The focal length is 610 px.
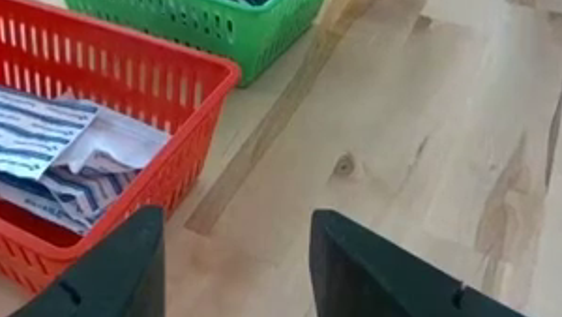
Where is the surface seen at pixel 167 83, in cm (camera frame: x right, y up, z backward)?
(-5.0, 3.3, -26.2)

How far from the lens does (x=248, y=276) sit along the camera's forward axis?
0.799 feet

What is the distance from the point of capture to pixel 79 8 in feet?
1.108

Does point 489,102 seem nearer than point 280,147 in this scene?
No

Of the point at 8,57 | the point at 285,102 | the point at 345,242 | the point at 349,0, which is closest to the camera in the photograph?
the point at 345,242

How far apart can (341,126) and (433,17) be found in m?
0.132

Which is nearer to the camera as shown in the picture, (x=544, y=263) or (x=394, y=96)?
(x=544, y=263)

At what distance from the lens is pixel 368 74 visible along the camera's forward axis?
13.84 inches

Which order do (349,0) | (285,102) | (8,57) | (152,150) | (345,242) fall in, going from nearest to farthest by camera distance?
(345,242)
(152,150)
(8,57)
(285,102)
(349,0)

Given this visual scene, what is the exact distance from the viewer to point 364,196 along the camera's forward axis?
11.10 inches

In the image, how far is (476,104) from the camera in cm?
33.8

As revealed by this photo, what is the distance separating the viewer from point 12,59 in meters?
0.287

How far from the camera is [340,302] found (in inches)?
3.68

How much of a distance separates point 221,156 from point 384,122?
0.288ft

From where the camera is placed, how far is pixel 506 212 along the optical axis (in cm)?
28.2

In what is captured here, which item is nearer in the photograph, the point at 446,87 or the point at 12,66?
the point at 12,66

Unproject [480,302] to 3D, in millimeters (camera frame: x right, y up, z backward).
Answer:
(23, -17, -76)

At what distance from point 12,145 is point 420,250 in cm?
17.2

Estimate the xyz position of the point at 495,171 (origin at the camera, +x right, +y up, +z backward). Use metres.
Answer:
(0.098, -0.005, -0.301)

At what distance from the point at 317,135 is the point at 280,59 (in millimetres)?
68

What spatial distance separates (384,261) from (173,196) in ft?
0.572

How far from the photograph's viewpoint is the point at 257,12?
29.2 centimetres

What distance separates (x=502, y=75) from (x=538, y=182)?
0.276 ft
